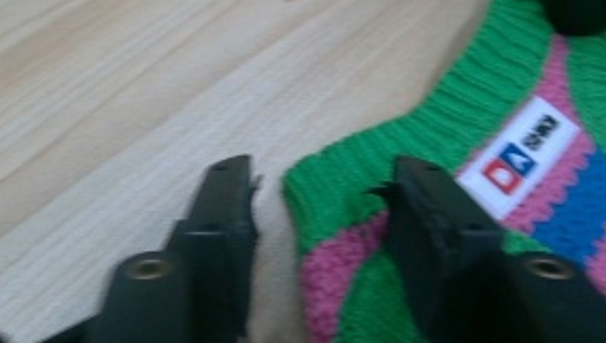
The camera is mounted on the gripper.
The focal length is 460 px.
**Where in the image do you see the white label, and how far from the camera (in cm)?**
517,156, 11.0 cm

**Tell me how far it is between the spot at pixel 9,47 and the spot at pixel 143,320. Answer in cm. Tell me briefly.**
Best guess: 10.8 cm.

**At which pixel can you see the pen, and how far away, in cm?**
I can't answer that: there isn't a pen in the photo.

